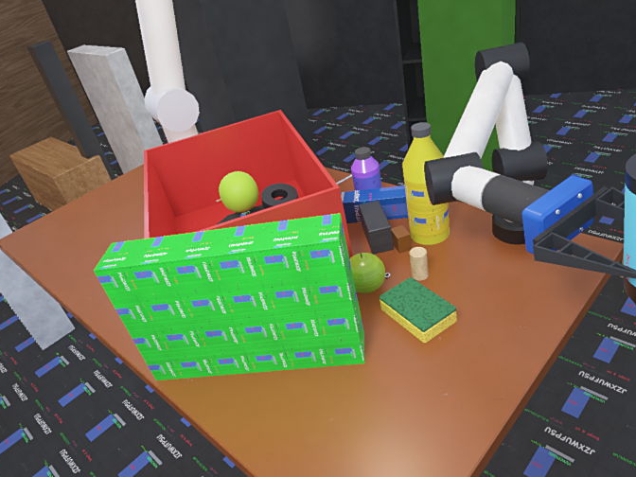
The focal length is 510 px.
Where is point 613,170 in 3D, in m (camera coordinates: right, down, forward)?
(1.429, -0.327, 2.456)

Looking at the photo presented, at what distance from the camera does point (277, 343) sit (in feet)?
2.26

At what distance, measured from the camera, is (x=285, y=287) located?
0.63 metres

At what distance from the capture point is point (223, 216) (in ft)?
3.64

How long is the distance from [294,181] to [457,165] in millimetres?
578

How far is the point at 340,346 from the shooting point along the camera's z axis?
27.02 inches

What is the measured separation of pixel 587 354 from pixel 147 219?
4.815 feet

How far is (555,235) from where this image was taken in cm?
51.4

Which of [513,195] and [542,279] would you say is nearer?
[513,195]

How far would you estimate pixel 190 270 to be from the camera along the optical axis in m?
0.62

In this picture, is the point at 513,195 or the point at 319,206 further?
the point at 319,206

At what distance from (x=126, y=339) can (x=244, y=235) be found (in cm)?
35.4

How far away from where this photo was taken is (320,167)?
0.84 meters

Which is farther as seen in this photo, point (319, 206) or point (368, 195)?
point (368, 195)

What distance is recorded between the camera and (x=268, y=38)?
265.8 cm

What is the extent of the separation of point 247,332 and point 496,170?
46.5cm

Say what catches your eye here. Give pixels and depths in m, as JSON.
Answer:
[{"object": "block", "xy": [376, 227], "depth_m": 0.875}, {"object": "bottle", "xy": [419, 207], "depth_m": 0.853}, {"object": "cylinder", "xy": [418, 263], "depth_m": 0.799}, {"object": "sponge", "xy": [418, 309], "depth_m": 0.730}]

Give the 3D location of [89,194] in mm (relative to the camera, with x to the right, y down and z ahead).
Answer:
(-607, -117, 1349)
